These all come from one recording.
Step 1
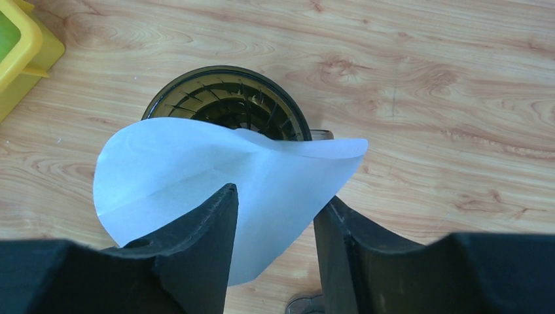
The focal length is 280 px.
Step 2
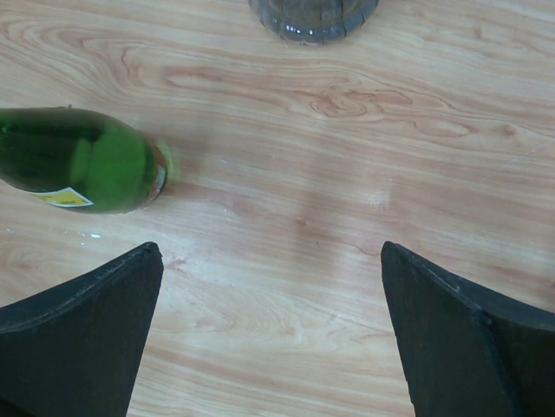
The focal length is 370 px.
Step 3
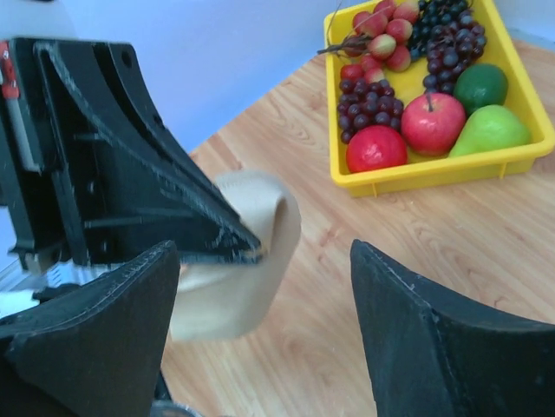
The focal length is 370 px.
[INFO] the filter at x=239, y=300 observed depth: 19.8 cm.
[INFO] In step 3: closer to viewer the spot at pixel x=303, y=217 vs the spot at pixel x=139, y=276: The spot at pixel x=139, y=276.
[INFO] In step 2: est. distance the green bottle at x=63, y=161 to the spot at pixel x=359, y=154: 21.4 cm.
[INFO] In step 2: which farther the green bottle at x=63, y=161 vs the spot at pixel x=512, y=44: The spot at pixel x=512, y=44.
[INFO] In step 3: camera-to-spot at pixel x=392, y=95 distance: 55.3 cm.
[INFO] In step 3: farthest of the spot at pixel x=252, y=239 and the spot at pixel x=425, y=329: The spot at pixel x=252, y=239.
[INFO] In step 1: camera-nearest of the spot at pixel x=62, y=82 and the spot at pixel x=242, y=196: The spot at pixel x=242, y=196.
